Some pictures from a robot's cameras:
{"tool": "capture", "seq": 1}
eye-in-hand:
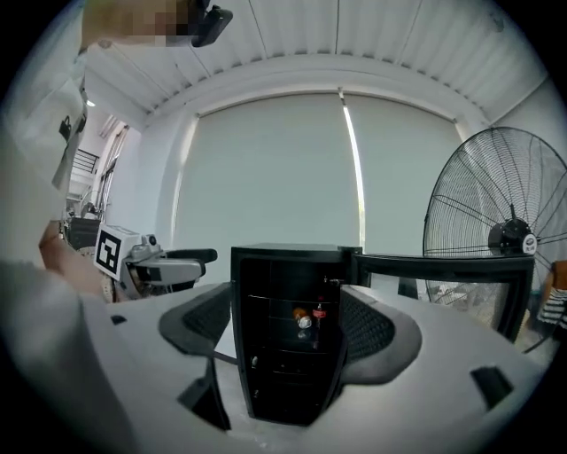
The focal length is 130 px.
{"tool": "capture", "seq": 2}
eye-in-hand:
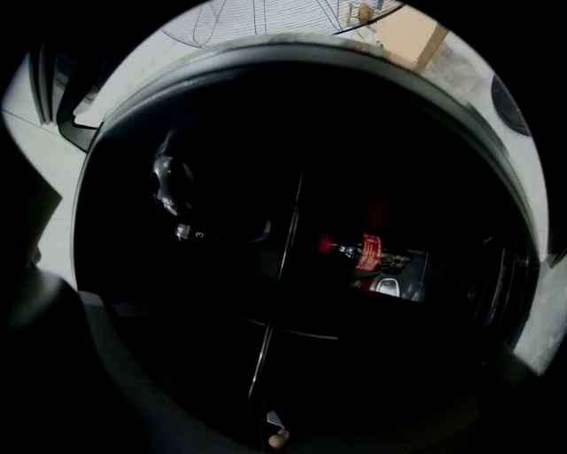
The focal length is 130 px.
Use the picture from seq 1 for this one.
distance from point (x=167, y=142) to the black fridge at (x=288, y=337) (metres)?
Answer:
2.077
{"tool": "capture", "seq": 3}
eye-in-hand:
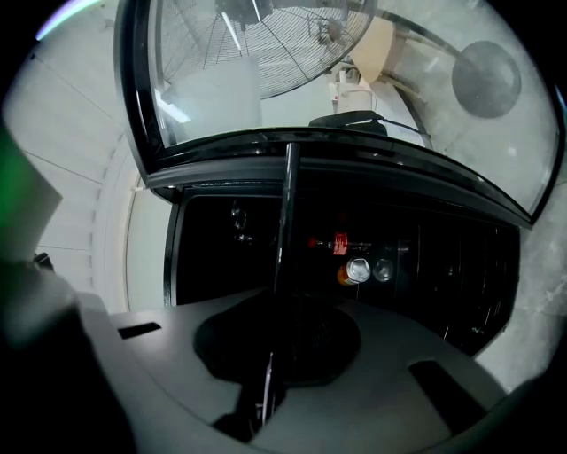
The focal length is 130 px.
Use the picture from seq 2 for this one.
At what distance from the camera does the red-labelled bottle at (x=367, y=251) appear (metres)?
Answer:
0.175
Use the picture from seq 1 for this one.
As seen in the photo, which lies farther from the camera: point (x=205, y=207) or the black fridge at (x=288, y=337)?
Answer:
point (x=205, y=207)
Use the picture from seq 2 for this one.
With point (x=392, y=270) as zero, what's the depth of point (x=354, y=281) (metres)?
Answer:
0.058
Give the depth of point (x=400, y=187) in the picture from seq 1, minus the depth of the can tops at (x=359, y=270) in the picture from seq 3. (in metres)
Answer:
0.596
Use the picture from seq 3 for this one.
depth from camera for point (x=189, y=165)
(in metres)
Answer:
0.107
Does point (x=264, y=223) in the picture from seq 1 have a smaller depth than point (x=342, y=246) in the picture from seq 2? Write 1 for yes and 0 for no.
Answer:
0
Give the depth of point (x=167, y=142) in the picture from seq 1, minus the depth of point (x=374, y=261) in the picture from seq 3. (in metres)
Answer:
0.800
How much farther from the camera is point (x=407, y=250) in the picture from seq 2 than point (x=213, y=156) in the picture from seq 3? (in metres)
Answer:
0.070
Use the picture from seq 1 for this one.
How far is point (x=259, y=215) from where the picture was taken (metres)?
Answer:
1.034
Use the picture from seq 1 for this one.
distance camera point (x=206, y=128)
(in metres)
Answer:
1.281
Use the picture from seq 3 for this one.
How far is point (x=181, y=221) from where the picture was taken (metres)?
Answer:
0.167
